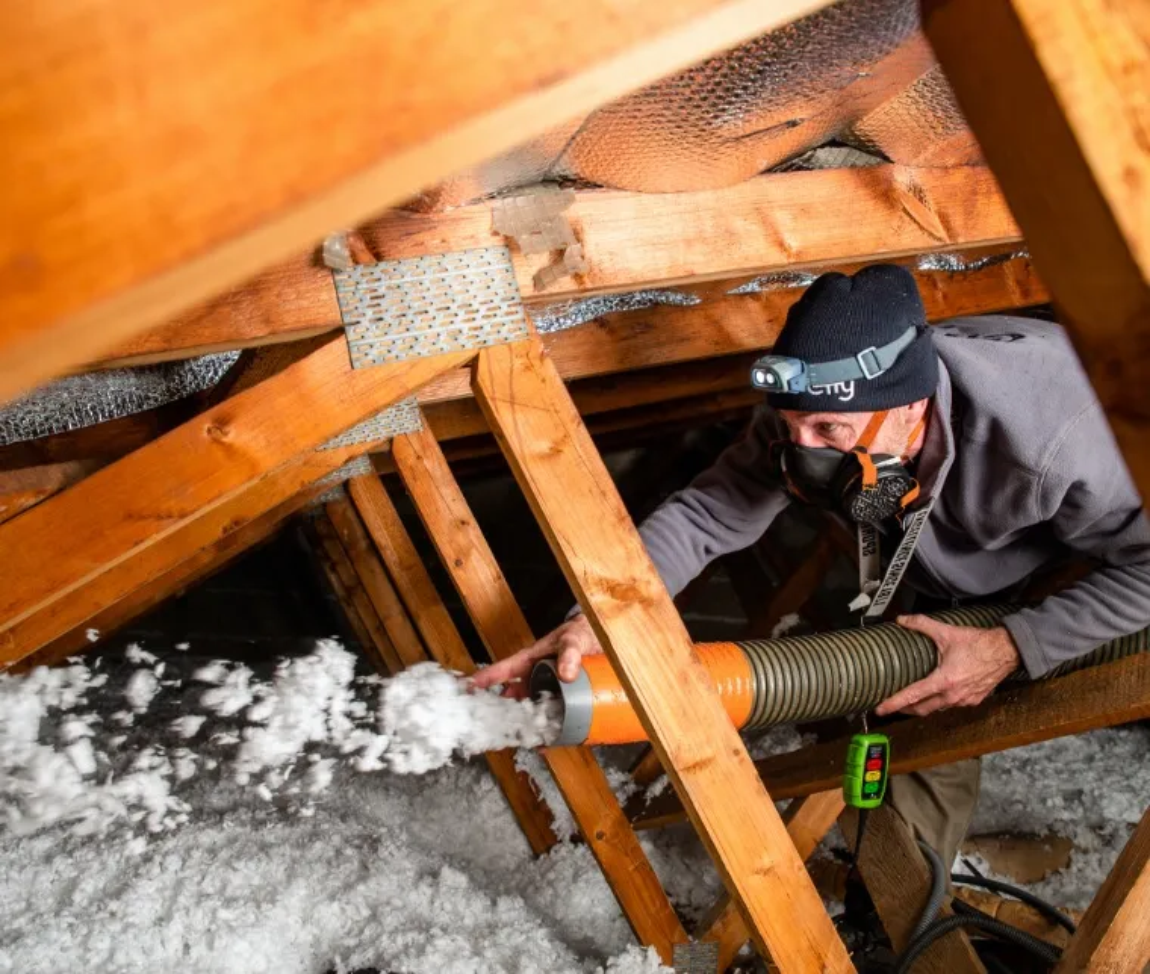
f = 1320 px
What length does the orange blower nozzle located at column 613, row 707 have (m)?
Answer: approx. 0.31 m
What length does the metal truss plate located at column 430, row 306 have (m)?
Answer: approx. 0.21 m
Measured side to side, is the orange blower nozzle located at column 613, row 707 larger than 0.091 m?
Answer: yes
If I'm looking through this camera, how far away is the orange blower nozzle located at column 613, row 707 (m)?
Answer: approx. 1.84 m
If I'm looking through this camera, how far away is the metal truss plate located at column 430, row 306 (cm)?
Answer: approx. 157 cm
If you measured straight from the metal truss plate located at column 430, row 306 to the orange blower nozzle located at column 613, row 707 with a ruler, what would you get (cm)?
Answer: approx. 63 cm
